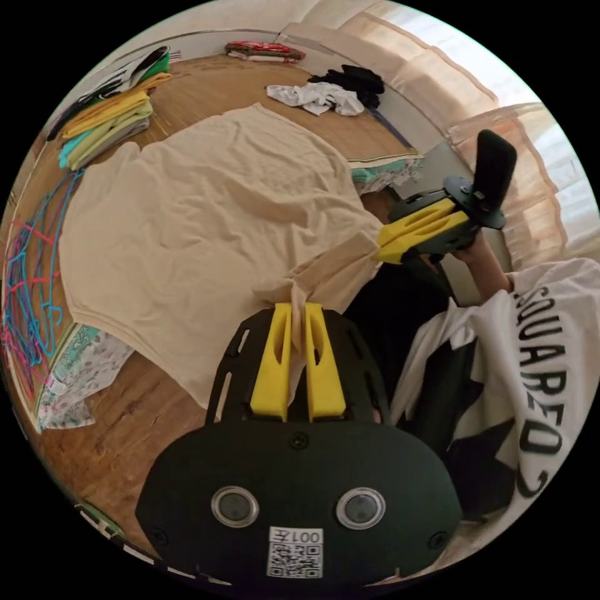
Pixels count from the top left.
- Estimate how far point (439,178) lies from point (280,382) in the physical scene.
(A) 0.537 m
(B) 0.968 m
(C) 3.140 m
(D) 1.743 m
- (D)
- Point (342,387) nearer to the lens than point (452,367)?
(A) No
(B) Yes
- (B)
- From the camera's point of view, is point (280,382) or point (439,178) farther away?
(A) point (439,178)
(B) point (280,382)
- (A)
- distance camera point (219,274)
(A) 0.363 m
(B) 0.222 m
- (B)
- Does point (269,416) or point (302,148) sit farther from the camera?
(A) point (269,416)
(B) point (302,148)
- (B)
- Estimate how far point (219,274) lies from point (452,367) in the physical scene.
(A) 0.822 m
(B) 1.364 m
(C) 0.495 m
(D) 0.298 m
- (D)
